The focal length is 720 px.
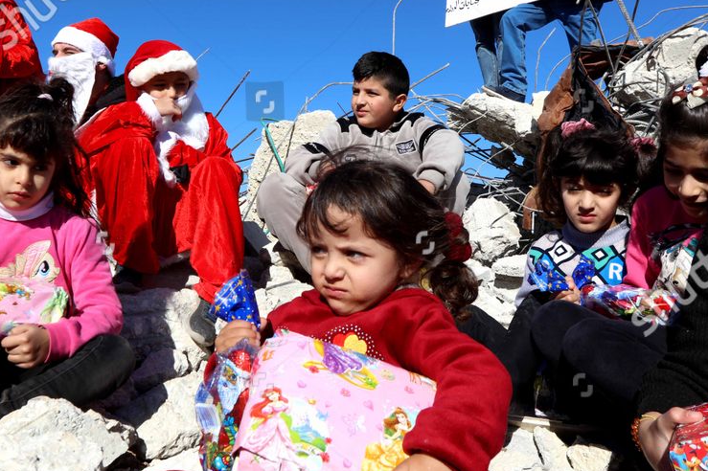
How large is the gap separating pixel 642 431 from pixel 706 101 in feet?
4.14

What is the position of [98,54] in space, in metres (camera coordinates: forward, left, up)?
(4.77, 1.77, 1.26)

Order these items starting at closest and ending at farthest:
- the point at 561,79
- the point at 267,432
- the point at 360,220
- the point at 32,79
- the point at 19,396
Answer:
the point at 267,432 → the point at 360,220 → the point at 19,396 → the point at 32,79 → the point at 561,79

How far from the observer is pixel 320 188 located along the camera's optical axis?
2180 mm

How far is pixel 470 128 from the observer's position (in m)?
6.17

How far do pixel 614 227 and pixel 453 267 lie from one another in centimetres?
114

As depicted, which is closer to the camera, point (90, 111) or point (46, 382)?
point (46, 382)

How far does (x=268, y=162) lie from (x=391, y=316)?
198 inches

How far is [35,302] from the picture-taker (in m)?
2.64

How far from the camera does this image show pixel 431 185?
4.15m

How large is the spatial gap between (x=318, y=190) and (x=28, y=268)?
1.34 metres

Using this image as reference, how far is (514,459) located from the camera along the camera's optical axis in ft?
8.35

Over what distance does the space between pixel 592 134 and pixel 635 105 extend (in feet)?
7.48

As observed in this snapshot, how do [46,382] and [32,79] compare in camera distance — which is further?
[32,79]

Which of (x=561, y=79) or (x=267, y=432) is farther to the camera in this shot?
(x=561, y=79)

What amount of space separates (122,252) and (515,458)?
2.44 m

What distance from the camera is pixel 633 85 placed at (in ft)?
17.0

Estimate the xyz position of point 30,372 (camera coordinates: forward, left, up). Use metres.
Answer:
(2.66, 1.21, -0.51)

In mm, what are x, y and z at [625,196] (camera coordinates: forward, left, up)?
(3353, -1219, 187)

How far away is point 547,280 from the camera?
3.29 metres

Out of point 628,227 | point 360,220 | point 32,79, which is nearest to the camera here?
point 360,220

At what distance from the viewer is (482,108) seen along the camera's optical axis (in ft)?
19.0

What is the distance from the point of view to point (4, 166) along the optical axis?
2.76 metres
